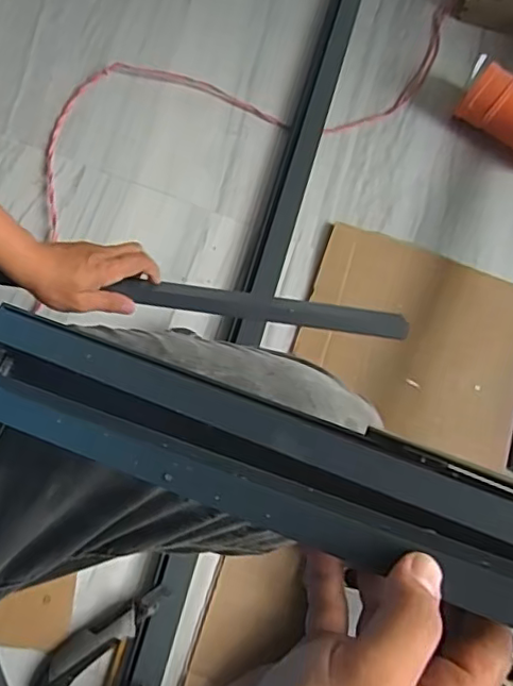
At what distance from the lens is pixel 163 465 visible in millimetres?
287

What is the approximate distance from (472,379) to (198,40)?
2.338 feet

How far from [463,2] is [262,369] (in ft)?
3.04

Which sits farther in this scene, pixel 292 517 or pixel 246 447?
pixel 246 447

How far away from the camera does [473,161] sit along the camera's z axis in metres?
0.97

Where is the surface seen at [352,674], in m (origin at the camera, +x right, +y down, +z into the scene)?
(0.030, 0.109, 0.217)

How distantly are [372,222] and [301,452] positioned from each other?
0.67 meters

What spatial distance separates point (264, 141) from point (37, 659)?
2.452 ft

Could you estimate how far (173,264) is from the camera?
86.9cm

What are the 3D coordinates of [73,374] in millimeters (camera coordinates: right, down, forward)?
(-103, 17, 329)

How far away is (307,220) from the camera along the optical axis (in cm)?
89.1

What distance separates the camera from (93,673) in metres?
0.67

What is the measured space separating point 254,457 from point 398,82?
84.7cm

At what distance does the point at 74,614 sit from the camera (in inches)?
26.79

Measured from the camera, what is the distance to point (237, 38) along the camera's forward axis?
1.02 m

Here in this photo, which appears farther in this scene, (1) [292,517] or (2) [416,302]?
(2) [416,302]

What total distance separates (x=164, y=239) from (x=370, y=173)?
33.2 centimetres

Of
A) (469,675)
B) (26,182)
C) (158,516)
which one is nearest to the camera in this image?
(469,675)

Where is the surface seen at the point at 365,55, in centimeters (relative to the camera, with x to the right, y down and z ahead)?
(17.2, -46.8, 97.9)

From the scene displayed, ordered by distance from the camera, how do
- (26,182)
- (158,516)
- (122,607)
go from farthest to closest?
(26,182) > (122,607) > (158,516)

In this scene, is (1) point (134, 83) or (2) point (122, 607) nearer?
(2) point (122, 607)

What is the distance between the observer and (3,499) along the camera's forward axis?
1.205ft

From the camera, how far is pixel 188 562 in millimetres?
697
